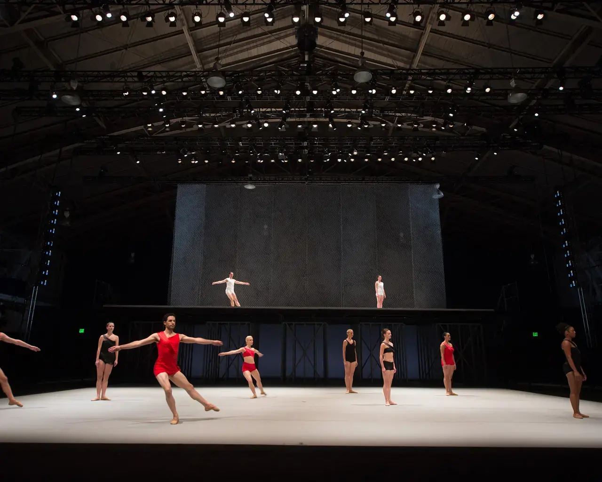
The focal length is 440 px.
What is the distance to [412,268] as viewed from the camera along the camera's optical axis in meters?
20.3

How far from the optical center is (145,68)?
14.8 metres

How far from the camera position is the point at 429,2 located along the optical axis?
10.9 meters

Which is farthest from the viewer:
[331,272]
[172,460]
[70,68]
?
[331,272]

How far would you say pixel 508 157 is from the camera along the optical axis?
1891 cm

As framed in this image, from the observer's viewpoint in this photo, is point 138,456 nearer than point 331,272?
Yes

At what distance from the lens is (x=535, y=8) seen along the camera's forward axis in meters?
11.3

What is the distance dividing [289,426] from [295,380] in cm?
1311

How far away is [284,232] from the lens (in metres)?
20.8

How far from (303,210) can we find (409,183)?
5.32 meters

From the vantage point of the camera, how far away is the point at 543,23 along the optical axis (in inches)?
476

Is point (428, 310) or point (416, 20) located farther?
point (428, 310)

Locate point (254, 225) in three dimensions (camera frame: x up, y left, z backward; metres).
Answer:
(0.75, 2.23, -20.91)

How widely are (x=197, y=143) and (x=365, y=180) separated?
7572mm

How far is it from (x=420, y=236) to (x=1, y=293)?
18659 millimetres

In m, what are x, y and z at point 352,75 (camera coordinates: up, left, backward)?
(5.10, -1.57, -13.53)

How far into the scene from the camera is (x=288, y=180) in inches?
811

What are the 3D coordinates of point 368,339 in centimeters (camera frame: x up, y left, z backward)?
(-474, -327, -2109)

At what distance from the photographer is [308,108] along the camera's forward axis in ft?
50.6

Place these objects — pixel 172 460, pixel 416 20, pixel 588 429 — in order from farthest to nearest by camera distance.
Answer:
1. pixel 416 20
2. pixel 588 429
3. pixel 172 460

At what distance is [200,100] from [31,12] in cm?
591

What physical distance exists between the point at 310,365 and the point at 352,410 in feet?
43.9

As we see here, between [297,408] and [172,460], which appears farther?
[297,408]
